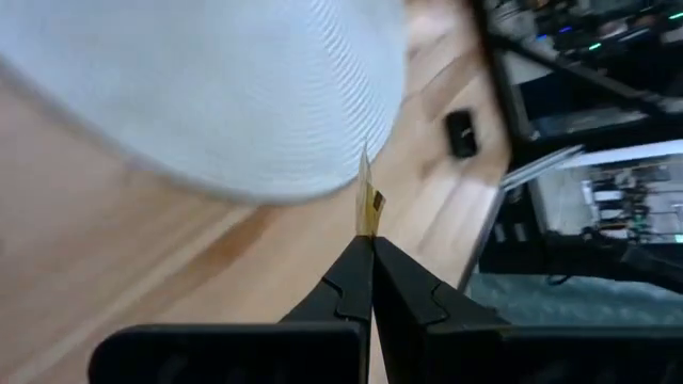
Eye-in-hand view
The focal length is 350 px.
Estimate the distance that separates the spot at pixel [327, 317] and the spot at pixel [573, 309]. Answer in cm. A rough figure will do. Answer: 249 cm or so.
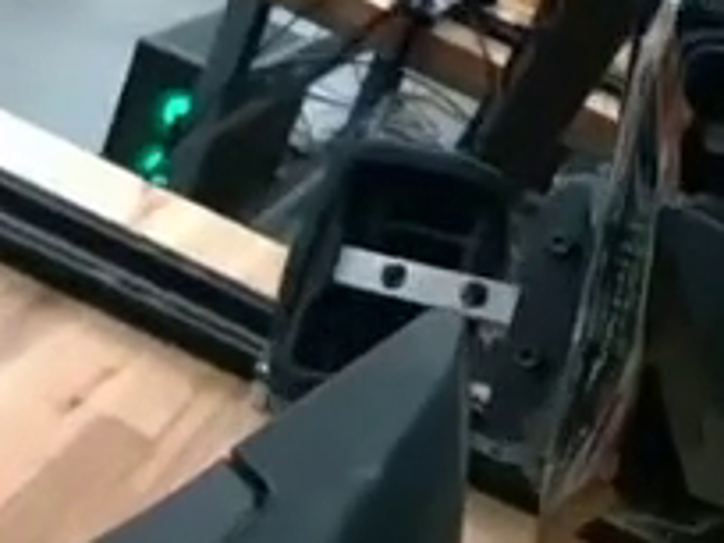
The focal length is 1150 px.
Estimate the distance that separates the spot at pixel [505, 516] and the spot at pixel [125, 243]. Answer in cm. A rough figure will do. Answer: 31 cm or so.
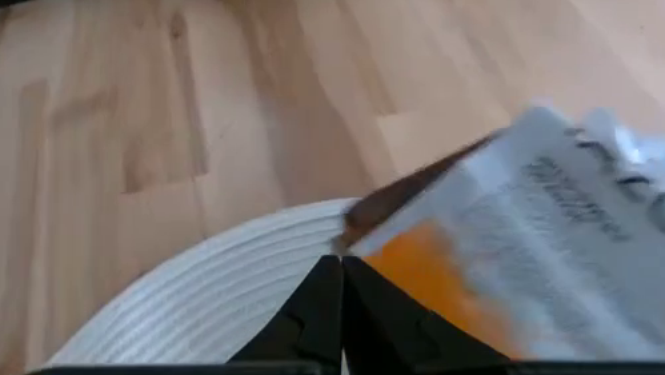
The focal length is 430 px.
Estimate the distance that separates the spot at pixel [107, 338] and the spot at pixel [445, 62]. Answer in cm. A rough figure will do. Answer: 21 cm or so.
